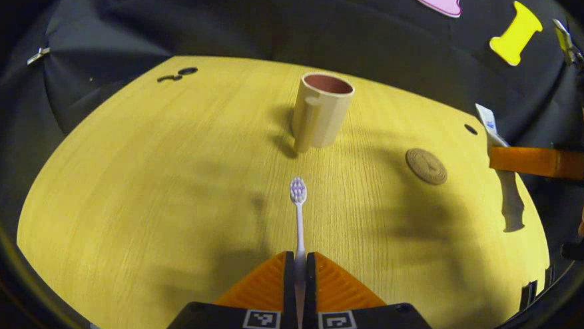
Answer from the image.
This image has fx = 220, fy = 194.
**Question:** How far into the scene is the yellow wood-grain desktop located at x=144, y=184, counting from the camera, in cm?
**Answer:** 22.1 cm from the camera.

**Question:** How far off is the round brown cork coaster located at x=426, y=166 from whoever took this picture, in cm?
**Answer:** The depth is 32.0 cm.

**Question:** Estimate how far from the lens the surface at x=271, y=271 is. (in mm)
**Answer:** Approximately 108 mm.

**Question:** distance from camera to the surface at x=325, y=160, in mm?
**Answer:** The depth is 297 mm.

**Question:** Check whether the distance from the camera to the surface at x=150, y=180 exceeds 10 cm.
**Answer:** yep

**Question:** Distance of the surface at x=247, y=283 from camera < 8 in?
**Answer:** yep

